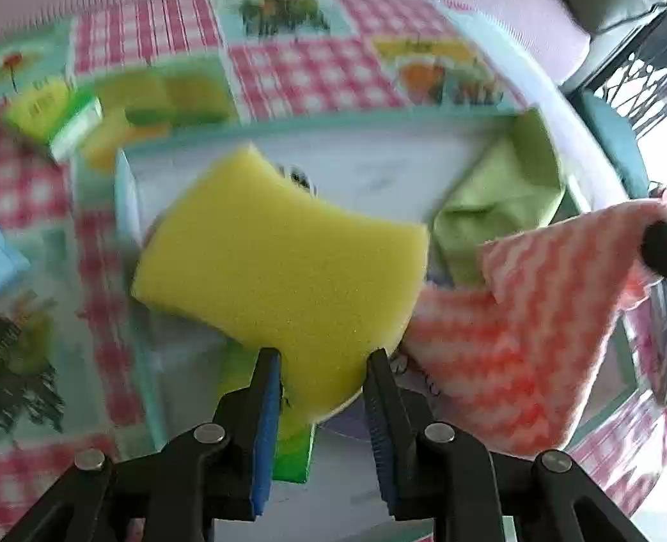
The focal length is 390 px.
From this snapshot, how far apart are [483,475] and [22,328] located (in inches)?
9.21

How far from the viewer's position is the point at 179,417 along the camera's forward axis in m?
0.182

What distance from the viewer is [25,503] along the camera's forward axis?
14.0 cm

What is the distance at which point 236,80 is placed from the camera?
26.5 cm

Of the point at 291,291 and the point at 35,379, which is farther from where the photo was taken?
the point at 35,379

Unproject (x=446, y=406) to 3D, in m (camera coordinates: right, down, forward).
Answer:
(0.055, 0.066, 0.179)

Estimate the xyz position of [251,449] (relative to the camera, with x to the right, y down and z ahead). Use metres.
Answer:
(-0.017, 0.037, 0.075)

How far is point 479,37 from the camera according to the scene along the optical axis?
37.7cm

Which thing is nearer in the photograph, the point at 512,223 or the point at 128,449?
the point at 128,449

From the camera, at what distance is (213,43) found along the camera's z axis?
0.272 metres

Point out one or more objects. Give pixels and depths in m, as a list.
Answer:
- chequered tablecloth (307, 70): 0.285 m
- green cloth (506, 198): 0.265 m
- white tray (371, 169): 0.258 m
- yellow sponge (282, 262): 0.135 m

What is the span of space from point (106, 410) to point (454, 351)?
0.180m

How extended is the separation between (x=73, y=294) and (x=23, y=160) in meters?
0.111

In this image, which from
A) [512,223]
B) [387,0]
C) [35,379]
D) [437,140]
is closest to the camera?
[35,379]

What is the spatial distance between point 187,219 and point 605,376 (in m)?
0.297

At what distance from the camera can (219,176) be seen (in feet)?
0.486

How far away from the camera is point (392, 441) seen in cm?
7.9

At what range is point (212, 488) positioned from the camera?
0.219 ft
